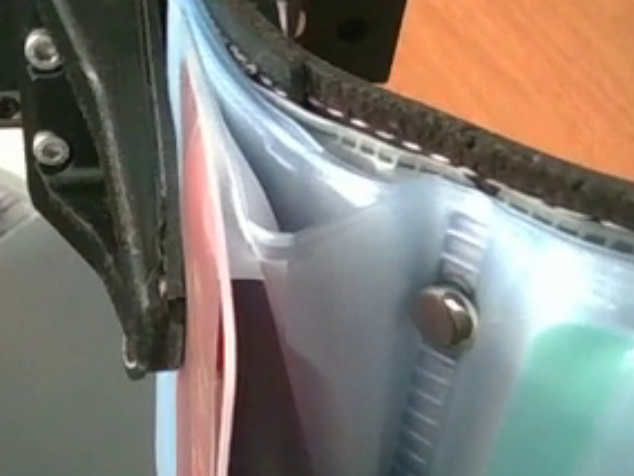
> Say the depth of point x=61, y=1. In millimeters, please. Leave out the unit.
125
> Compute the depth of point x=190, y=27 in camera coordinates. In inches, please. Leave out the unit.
3.9
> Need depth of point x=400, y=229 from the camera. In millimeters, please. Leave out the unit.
75
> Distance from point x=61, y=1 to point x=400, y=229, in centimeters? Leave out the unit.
7.5
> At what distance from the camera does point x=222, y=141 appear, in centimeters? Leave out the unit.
8.7
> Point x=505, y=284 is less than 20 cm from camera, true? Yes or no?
Yes
